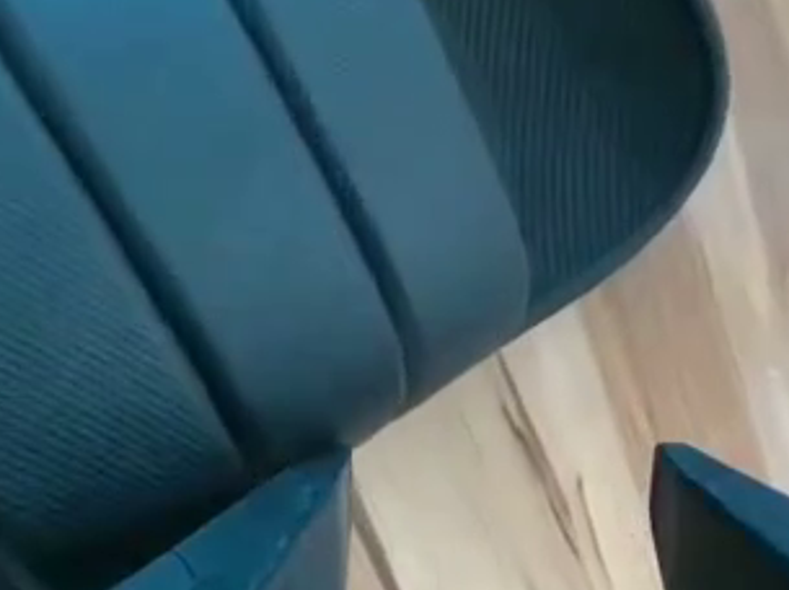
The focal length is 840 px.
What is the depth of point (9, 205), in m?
0.088
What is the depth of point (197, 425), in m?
0.099
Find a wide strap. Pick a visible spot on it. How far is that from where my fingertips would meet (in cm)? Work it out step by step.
Where the fingertips would meet: pixel (511, 480), depth ≈ 10.9 cm
Wide strap: pixel (104, 153), depth ≈ 9.2 cm
Forward = object depth - fingertip depth = 9.2 - 10.9 = -1.7 cm
Right of the fingertips ≈ -4.6 cm
Down from the fingertips ≈ -3.9 cm
Total distance = √(forward² + right² + down²) = √((-1.7)² + (-4.6)² + (-3.9)²) = 6.3 cm
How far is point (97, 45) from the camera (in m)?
0.091
